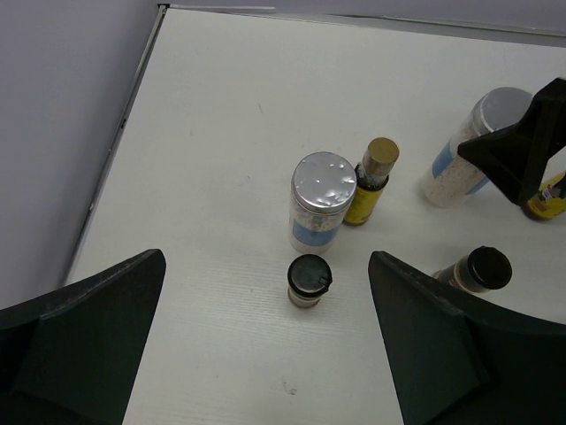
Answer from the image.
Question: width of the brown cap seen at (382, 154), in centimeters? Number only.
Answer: 2.6

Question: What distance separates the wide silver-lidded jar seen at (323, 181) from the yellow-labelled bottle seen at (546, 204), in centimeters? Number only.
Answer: 30.8

